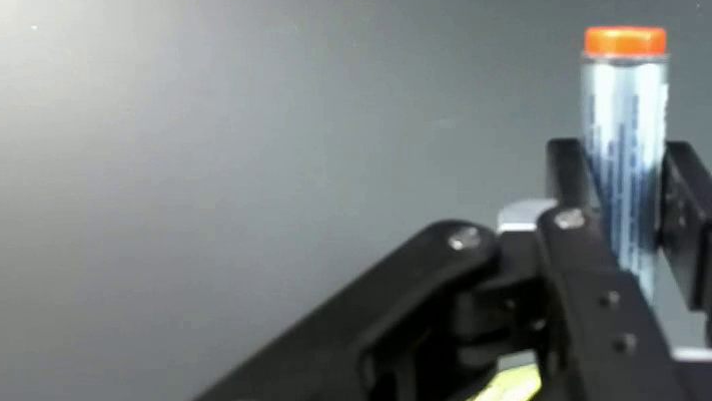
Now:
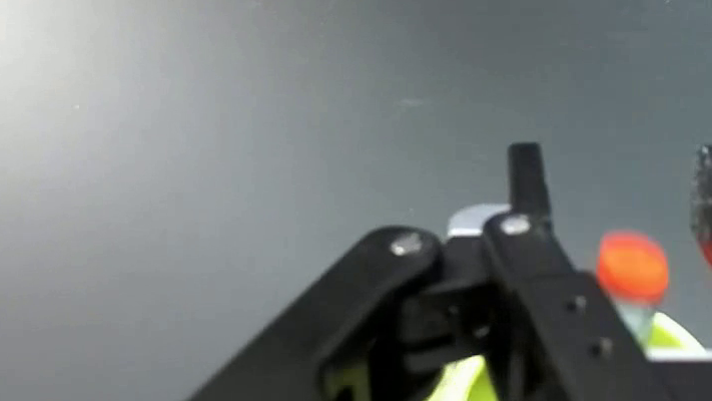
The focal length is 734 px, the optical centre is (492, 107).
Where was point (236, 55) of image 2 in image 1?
[274, 78]
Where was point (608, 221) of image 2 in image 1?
hidden
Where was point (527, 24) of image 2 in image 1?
[555, 35]
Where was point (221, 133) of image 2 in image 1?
[262, 158]
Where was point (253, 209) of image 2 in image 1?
[294, 231]
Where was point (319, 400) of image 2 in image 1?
on the gripper
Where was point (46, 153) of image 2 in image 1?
[102, 182]
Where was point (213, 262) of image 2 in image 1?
[259, 283]
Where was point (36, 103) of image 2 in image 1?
[90, 133]
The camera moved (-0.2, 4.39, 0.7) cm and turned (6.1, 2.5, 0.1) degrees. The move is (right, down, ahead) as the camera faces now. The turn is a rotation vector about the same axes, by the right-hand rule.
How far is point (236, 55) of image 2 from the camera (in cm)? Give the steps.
Same point in image 1: (274, 78)
Lens distortion: small
With the camera's turn undone = (274, 78) rotated by (-6.1, -2.5, -0.1) degrees = (238, 157)
Parallax in y = 157 - 55 = 102 px
Pixels from centre = 157 - 107 = 50 px
Depth = (focal length * move down - pixels from centre * move ahead) / parallax = (734 * 4.39 - 50 * 0.7) / 102 = (3222.26 - 35) / 102 = 3187.26 / 102 = 31.2 cm
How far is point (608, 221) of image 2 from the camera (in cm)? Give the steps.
Same point in image 1: hidden, so can't triangulate
Depth: about 32.0 cm
